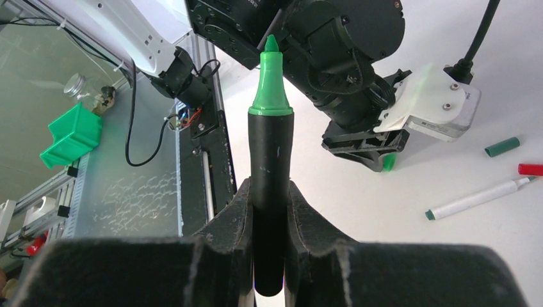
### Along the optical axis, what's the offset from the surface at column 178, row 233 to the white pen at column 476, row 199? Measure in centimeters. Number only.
-19.2

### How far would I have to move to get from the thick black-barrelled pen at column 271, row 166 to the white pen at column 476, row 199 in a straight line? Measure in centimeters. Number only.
31.0

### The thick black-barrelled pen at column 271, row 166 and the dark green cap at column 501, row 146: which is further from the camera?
dark green cap

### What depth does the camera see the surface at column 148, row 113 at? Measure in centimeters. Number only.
72.5

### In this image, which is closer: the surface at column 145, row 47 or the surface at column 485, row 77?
surface at column 485, row 77

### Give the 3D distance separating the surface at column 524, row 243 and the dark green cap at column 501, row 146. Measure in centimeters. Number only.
10.5

